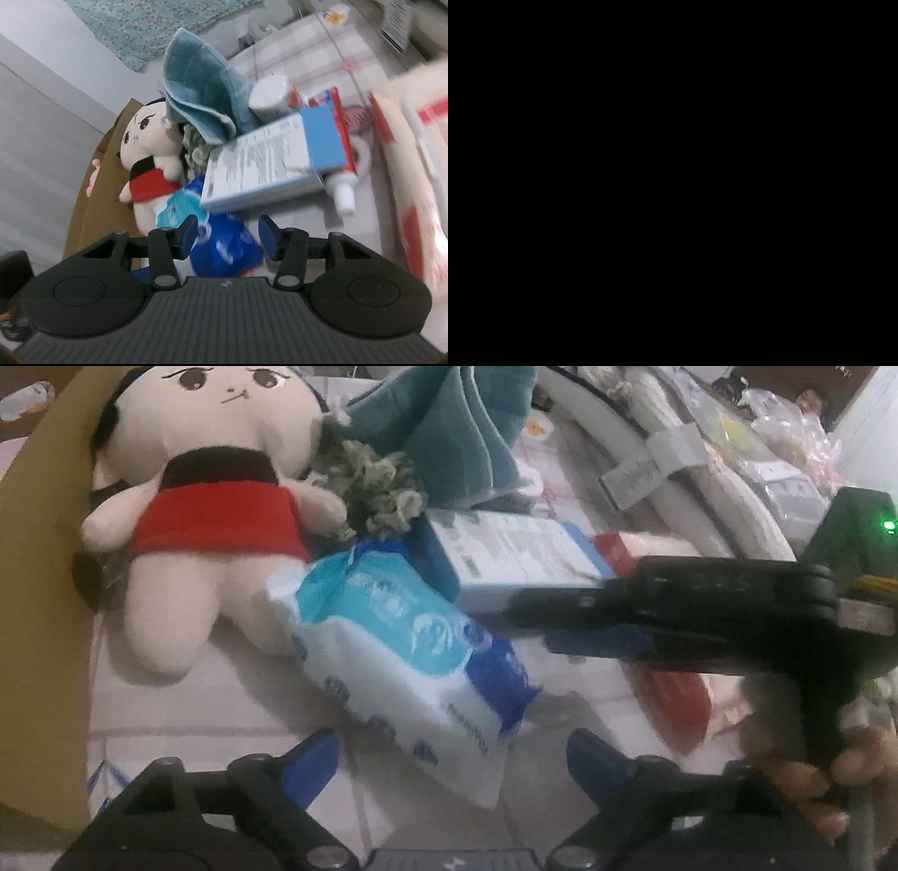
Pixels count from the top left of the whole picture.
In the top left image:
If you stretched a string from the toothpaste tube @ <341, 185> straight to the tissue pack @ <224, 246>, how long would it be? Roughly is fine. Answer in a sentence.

The estimated distance from the tissue pack @ <224, 246> to the toothpaste tube @ <341, 185> is 11cm.

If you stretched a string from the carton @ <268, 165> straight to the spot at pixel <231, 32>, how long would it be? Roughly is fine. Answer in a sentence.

The estimated distance from the spot at pixel <231, 32> to the carton @ <268, 165> is 161cm.

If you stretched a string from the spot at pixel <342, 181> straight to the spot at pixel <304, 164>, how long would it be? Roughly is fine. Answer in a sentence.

The estimated distance from the spot at pixel <304, 164> to the spot at pixel <342, 181> is 3cm.

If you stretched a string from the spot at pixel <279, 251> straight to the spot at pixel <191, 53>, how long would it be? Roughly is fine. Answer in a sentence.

The estimated distance from the spot at pixel <191, 53> to the spot at pixel <279, 251> is 17cm.

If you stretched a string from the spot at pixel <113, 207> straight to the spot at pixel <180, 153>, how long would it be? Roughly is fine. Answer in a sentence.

The estimated distance from the spot at pixel <180, 153> to the spot at pixel <113, 207> is 16cm.

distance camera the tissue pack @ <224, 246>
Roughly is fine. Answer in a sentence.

Looking through the camera, the tissue pack @ <224, 246> is about 17cm away.

